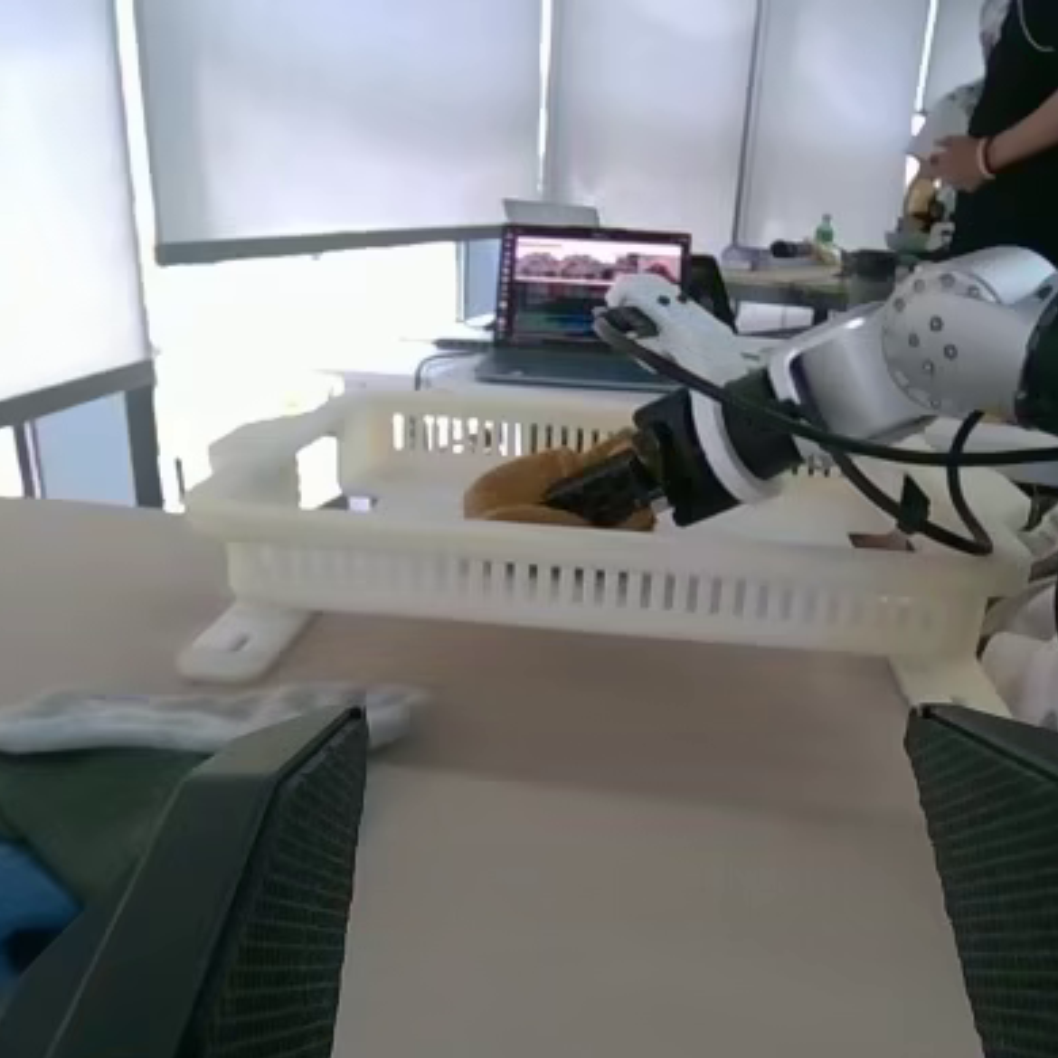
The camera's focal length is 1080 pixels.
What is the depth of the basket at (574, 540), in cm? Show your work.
Real span ≈ 32.5 cm
Opposite edges: (200, 529), (1025, 555)
Span in pixels = √((1025 - 200)² + (555 - 529)²) = 825 px
Depth = focal length · real span / span in pixels = 1080 · 32.5 / 825 = 42.5 cm
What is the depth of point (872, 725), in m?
0.49
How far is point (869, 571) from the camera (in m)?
0.41
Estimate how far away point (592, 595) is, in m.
0.43
